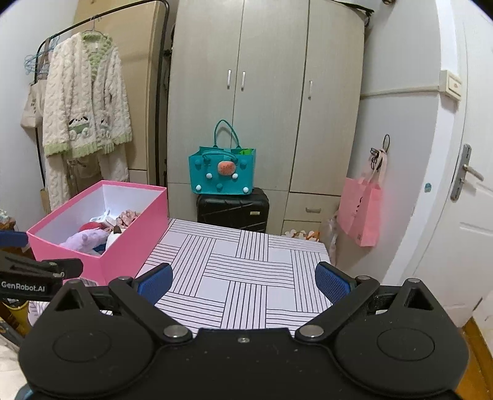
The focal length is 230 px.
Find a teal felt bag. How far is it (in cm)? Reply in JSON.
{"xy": [218, 171], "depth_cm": 100.3}
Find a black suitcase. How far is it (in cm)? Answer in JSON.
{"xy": [247, 213], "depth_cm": 108.4}
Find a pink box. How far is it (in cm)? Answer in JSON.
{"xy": [127, 254], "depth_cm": 35.0}
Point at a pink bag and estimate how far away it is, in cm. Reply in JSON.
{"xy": [358, 218], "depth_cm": 93.0}
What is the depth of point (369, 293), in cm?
7.9
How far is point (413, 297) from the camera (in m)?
0.077
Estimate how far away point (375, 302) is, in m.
0.084
